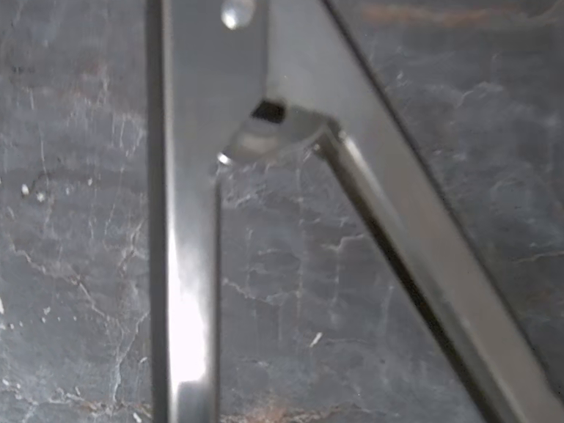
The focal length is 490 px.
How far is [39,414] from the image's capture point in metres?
0.18

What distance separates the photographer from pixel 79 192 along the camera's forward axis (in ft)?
0.65

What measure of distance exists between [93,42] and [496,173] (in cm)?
17.7

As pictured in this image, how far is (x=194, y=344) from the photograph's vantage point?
0.07m

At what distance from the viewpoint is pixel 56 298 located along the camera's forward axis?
190mm

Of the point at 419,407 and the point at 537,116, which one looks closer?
the point at 419,407

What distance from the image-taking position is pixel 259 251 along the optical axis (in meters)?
0.20

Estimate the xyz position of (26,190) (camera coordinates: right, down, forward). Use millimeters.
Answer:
(-110, -9, 196)

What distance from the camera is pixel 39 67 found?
206 mm

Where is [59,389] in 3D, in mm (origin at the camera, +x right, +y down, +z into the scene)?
(-91, 68, 184)

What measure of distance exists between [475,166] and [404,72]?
0.05m

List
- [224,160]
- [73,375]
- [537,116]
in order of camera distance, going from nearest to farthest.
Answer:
[224,160] < [73,375] < [537,116]

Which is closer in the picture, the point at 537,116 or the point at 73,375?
the point at 73,375

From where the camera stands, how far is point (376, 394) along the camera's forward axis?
20.0cm

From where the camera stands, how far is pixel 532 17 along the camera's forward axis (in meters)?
0.24

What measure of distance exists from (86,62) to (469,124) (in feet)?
0.54

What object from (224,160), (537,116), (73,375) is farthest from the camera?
(537,116)

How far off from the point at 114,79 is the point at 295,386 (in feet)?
0.47

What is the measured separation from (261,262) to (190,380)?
0.14m

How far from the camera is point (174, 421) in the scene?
2.57 inches

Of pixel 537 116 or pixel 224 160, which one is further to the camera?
pixel 537 116

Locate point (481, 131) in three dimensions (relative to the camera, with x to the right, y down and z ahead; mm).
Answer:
(79, -30, 225)

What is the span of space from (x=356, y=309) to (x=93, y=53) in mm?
151
